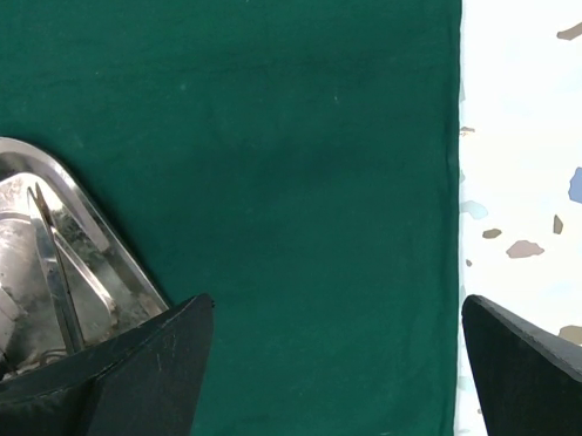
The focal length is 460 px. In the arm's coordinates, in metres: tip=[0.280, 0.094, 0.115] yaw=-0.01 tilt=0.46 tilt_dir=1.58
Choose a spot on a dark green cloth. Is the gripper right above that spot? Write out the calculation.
Dark green cloth: at (255, 114)
Going straight down, the gripper lands at: (341, 204)
Offset right in the picture ≈ -0.042 m
Offset up in the picture ≈ 0.047 m
Picture right, in the arm's axes = (cos(yaw), sin(yaw)) = (cos(-0.01), sin(-0.01)) = (1.000, -0.010)
Picture up, in the arm's axes = (-sin(yaw), cos(yaw)) = (0.010, 1.000)
Move = offset right * picture right + offset up * picture up = -0.042 * (1.000, -0.010) + 0.047 * (0.010, 1.000) = (-0.042, 0.047) m
Goal = tip + move = (0.280, 0.094) + (-0.042, 0.047) = (0.238, 0.141) m
Distance to move = sqrt((-0.042)^2 + 0.047^2) = 0.063 m
Lined up (within 0.02 m)? 0.063 >= 0.02, so no
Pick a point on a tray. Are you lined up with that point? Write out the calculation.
Tray: at (7, 322)
Going straight down, the gripper lands at: (341, 204)
Offset right in the picture ≈ -0.204 m
Offset up in the picture ≈ -0.075 m
Picture right, in the arm's axes = (cos(yaw), sin(yaw)) = (cos(-0.01), sin(-0.01)) = (1.000, -0.010)
Picture up, in the arm's axes = (-sin(yaw), cos(yaw)) = (0.010, 1.000)
Move = offset right * picture right + offset up * picture up = -0.204 * (1.000, -0.010) + (-0.075) * (0.010, 1.000) = (-0.205, -0.073) m
Goal = tip + move = (0.280, 0.094) + (-0.205, -0.073) = (0.075, 0.021) m
Distance to move = sqrt((-0.205)^2 + (-0.073)^2) = 0.218 m
Lined up (within 0.02 m)? 0.218 >= 0.02, so no
